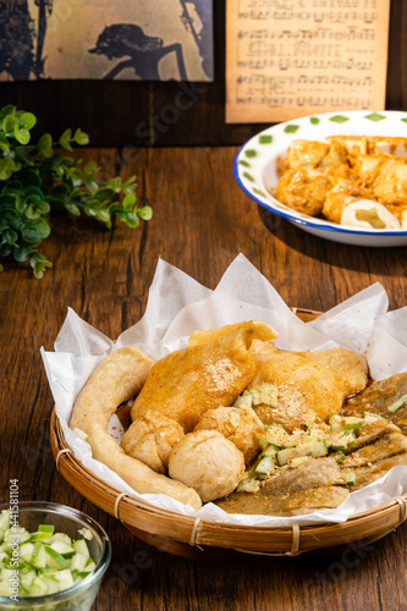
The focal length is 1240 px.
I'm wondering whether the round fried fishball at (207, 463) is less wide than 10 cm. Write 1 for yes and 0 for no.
1
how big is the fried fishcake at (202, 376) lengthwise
11 cm
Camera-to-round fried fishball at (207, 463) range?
74 cm
